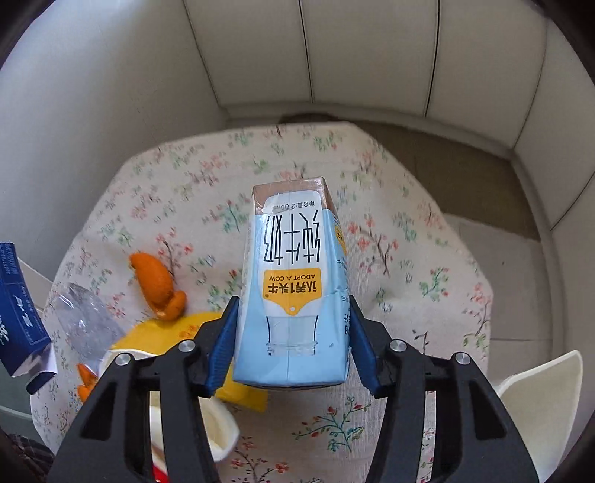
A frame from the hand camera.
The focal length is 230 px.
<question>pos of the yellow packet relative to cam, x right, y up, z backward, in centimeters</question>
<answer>[-9.1, -6.9, -17.1]</answer>
